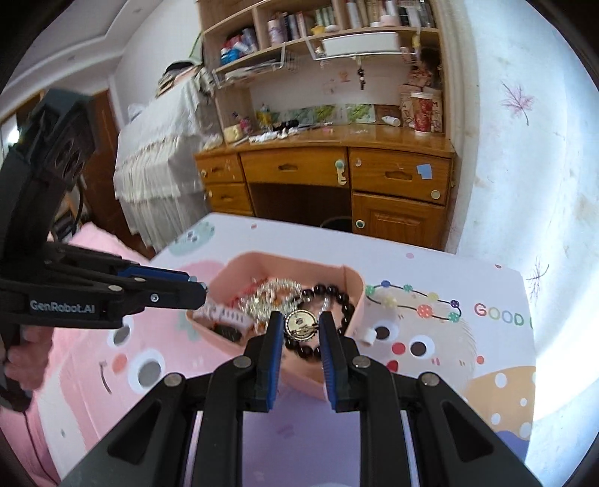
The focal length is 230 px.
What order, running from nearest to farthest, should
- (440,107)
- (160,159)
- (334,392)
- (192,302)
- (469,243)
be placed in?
(334,392) < (192,302) < (469,243) < (440,107) < (160,159)

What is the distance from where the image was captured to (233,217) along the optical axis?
0.496 meters

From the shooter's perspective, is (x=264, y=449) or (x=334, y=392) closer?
(x=334, y=392)

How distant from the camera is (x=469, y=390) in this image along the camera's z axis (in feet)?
0.487

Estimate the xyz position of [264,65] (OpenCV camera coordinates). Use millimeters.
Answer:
(-164, -876, 758)

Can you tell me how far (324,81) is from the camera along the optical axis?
96.8 cm

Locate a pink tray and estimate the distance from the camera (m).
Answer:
(356,285), 0.240 m

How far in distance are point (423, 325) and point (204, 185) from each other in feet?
4.041

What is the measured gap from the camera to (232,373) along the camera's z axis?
7.0 cm

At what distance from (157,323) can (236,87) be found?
133.9cm

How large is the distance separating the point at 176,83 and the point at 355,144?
49.61 inches

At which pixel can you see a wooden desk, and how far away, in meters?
[337, 169], 0.737 meters

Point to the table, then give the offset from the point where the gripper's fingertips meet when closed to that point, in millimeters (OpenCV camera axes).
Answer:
(431, 270), offset (180, -20, 152)

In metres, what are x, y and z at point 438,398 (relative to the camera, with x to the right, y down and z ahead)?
(0.044, 0.045, 0.053)

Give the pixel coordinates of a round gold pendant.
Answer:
[301, 324]

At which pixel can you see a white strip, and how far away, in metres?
(228, 315), 0.218 metres

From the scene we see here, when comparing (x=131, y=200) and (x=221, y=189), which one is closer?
(x=221, y=189)

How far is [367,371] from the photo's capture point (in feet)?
0.231

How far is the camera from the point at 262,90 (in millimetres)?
1141

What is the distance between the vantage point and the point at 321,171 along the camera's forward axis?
77.5 cm

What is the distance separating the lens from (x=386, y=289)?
0.895 ft

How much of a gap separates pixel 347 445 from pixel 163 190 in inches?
58.68

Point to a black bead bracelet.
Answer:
[346, 305]
